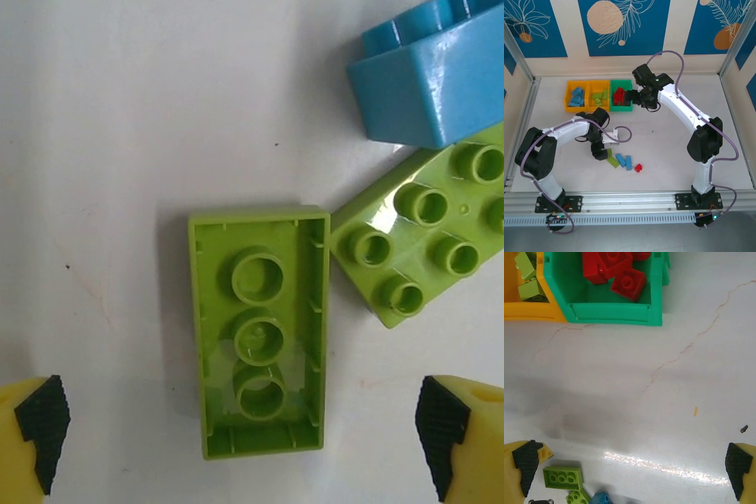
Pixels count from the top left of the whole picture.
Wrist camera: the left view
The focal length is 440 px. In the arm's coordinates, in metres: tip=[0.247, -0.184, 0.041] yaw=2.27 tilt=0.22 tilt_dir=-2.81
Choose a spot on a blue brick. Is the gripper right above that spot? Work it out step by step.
Blue brick: at (466, 64)
Where the gripper would land: (234, 359)
Gap right in the picture: about 0.040 m
Gap up in the picture: about 0.067 m
Picture right, in the arm's axes = (cos(yaw), sin(yaw)) = (cos(2.27), sin(2.27)) = (-0.644, 0.765)
Picture up, in the arm's axes = (-sin(yaw), cos(yaw)) = (-0.765, -0.644)
Move = gap right * picture right + gap up * picture up = 0.040 * (-0.644, 0.765) + 0.067 * (-0.765, -0.644) = (-0.077, -0.013) m
New position = tip + move = (0.247, -0.184) + (-0.077, -0.013) = (0.170, -0.197) m
Length of the move = sqrt((-0.077)^2 + (-0.013)^2) = 0.078 m
Lined up (within 0.02 m)? 0.078 >= 0.02, so no
